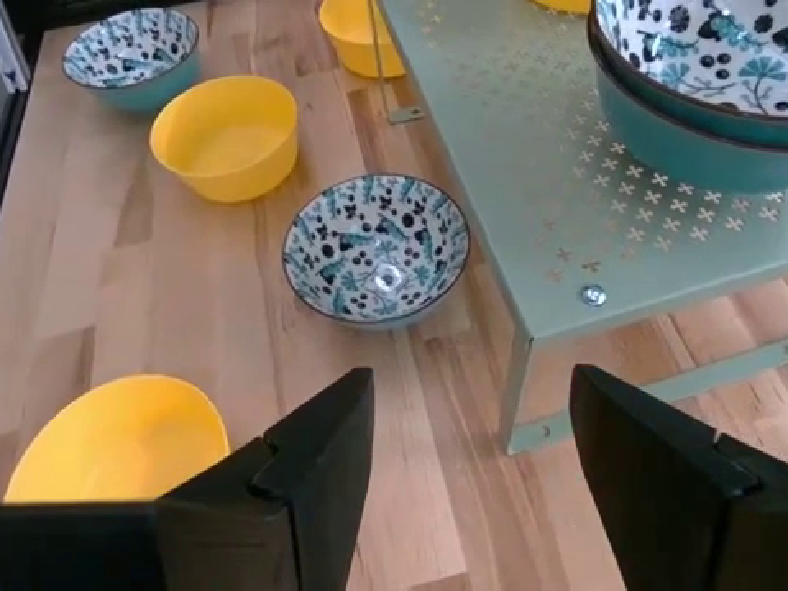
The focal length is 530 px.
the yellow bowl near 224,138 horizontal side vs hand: left
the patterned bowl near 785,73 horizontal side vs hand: right
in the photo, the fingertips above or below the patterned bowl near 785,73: below
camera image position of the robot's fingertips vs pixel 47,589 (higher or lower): higher
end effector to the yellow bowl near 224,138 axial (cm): 39.9
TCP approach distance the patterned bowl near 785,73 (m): 0.144
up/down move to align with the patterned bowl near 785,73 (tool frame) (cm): 6.6 up
